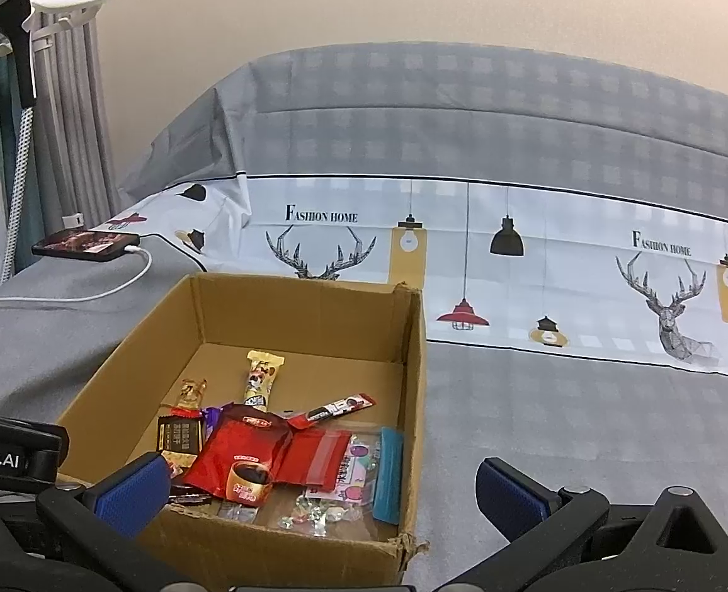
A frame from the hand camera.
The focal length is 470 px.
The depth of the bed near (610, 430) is 50 cm.
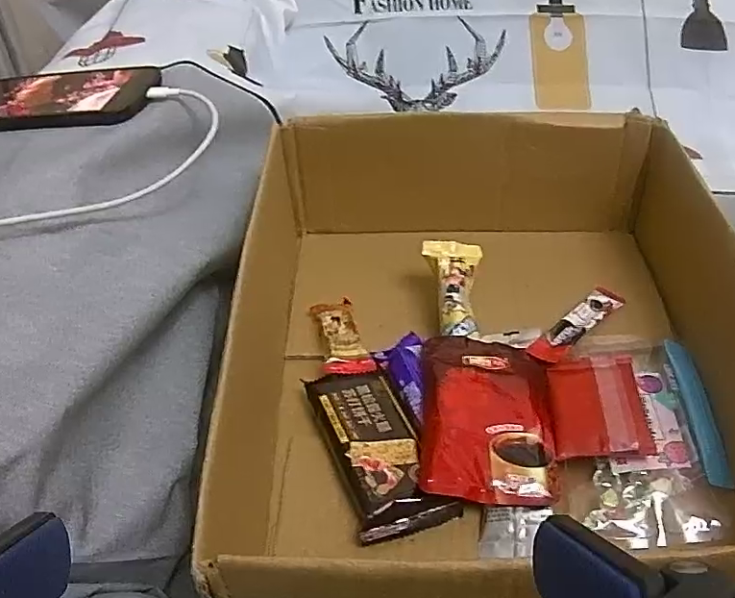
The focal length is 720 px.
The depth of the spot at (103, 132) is 44 cm.
